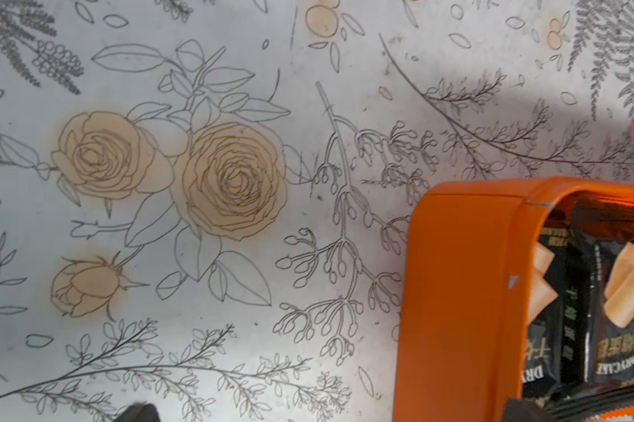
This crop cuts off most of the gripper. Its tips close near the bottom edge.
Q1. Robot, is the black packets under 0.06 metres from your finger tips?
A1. no

